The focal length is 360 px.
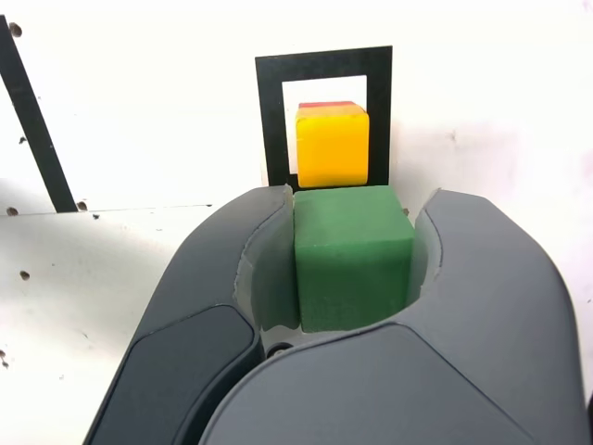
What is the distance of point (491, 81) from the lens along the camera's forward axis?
0.852 feet

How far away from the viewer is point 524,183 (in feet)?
0.953

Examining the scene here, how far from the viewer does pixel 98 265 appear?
33.6 cm

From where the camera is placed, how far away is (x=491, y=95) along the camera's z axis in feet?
0.865

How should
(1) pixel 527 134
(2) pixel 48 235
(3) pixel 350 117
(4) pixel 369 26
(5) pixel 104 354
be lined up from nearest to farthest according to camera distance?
(3) pixel 350 117 < (4) pixel 369 26 < (1) pixel 527 134 < (2) pixel 48 235 < (5) pixel 104 354

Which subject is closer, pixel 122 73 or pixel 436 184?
pixel 122 73

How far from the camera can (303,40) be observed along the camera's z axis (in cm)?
25.2

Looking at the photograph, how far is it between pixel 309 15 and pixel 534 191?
224 mm

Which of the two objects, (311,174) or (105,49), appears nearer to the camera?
(311,174)

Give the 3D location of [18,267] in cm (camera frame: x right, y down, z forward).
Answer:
(-26.0, 4.2, 33.9)

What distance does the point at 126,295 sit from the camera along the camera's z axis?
349 mm

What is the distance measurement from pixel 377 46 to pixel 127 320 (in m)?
0.335

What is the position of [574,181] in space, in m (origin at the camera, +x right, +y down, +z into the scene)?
(0.227, -0.034, 0.288)

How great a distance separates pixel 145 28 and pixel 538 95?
0.287 meters

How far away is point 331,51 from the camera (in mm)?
254

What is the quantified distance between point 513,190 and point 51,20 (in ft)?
1.214

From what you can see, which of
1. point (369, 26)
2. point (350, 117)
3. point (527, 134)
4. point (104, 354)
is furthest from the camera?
point (104, 354)

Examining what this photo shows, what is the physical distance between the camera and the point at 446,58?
0.834ft

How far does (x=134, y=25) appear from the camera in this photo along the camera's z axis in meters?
0.251

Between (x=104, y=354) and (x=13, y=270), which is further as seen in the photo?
(x=104, y=354)

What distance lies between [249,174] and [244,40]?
98mm

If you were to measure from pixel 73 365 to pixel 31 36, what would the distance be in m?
0.324

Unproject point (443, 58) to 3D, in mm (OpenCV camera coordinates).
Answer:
(106, -116, 254)
